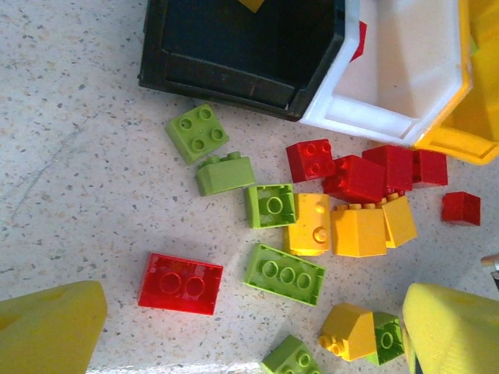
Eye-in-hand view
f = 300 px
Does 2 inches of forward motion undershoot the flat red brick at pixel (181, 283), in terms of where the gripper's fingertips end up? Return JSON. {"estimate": true}
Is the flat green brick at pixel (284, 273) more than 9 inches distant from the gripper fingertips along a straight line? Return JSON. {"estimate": false}
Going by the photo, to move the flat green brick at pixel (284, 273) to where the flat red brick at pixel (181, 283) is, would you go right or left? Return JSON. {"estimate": "left"}
